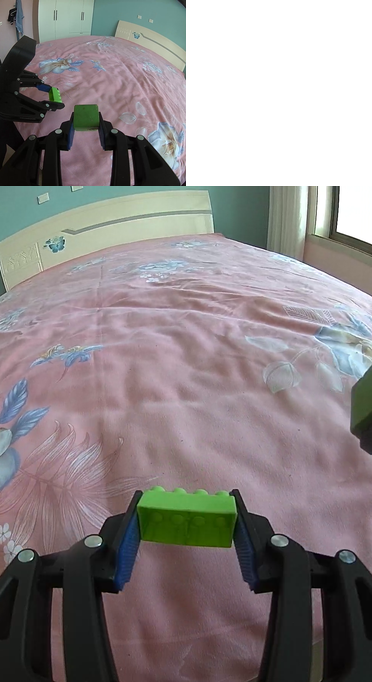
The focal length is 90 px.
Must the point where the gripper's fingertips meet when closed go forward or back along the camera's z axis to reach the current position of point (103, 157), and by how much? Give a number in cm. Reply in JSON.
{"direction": "forward", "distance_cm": 2.5}

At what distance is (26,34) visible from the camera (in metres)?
1.352

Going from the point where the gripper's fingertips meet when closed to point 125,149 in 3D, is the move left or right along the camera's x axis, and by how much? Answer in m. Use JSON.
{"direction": "right", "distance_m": 0.035}

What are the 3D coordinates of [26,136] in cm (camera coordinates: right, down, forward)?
(-18.9, 12.6, 17.6)

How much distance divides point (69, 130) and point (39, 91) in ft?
0.816

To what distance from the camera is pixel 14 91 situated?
98 mm

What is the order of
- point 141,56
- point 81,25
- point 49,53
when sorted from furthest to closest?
point 81,25 → point 141,56 → point 49,53

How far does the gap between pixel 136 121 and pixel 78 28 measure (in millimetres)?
2527

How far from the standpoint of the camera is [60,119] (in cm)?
20.6

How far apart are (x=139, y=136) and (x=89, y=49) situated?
70.2 centimetres

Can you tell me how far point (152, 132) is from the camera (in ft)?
0.672

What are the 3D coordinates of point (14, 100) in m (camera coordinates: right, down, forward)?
(-0.116, 0.011, 0.091)

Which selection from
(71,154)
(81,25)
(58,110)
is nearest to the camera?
(71,154)

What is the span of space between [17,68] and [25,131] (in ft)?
0.706

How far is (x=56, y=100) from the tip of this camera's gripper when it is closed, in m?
0.082

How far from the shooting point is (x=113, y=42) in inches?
44.41

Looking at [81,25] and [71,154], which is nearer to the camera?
[71,154]

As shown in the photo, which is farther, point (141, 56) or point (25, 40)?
point (141, 56)

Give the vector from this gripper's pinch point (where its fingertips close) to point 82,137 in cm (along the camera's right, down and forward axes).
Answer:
(-1.4, 6.8, 5.7)

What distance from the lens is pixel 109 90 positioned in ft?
1.082

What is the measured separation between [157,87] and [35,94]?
584 millimetres

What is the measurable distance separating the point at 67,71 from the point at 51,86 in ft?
0.647

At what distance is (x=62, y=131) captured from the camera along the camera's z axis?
7.6cm

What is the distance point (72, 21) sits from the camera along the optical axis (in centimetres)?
163.7

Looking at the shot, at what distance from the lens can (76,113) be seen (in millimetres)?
99

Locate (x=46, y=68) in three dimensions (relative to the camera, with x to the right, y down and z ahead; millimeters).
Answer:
(-227, -122, 377)

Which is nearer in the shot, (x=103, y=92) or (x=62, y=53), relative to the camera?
(x=103, y=92)
